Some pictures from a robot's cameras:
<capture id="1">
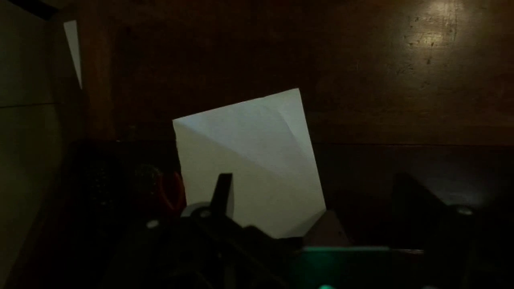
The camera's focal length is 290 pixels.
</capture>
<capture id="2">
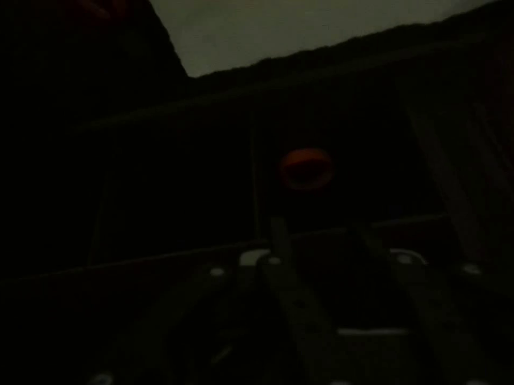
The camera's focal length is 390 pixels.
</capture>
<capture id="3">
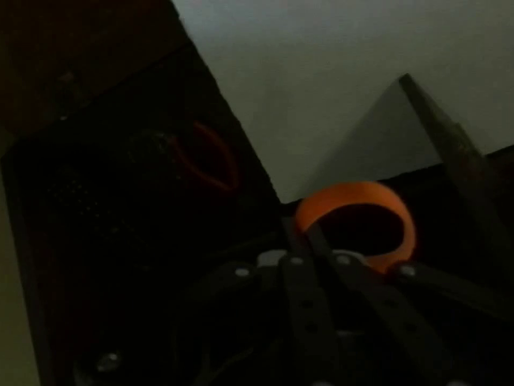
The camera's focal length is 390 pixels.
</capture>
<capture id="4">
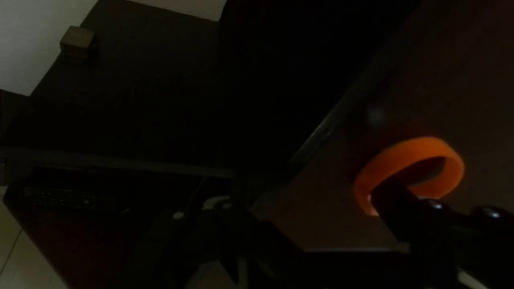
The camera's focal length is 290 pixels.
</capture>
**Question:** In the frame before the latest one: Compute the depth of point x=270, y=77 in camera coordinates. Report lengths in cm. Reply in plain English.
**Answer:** The camera is separated from point x=270, y=77 by 33.9 centimeters.

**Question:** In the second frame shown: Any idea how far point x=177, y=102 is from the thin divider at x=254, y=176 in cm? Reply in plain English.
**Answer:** The distance separating point x=177, y=102 and the thin divider at x=254, y=176 is roughly 9.9 centimeters.

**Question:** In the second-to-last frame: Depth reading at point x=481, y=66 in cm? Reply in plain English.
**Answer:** The camera sees point x=481, y=66 at a depth of 32.9 centimeters.

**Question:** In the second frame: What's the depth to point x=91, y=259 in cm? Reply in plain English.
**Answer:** Looking through the camera, point x=91, y=259 is about 26.8 centimeters away.

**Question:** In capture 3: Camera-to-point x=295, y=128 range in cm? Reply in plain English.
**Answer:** Measured from the camera, point x=295, y=128 is 36.9 centimeters away.

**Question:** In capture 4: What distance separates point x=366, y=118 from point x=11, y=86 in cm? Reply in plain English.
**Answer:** The Euclidean distance from point x=366, y=118 to point x=11, y=86 measures 43.3 centimeters.

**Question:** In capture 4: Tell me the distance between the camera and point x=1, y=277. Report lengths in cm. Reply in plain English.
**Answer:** The distance from the camera to point x=1, y=277 is 72.2 centimeters.

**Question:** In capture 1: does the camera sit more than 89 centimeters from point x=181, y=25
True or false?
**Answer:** false

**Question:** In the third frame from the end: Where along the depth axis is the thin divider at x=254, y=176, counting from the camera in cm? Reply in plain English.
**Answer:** Seen from the camera, the thin divider at x=254, y=176 lies at a depth of 27.2 centimeters.

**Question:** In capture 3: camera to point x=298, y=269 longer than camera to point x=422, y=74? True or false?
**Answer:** false

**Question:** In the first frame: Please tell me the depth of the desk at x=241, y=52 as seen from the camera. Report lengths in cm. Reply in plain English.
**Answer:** The desk at x=241, y=52 has a depth from the camera of 54.7 centimeters.

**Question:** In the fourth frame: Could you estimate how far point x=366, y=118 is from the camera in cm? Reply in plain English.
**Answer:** The depth at point x=366, y=118 is 12.9 centimeters.

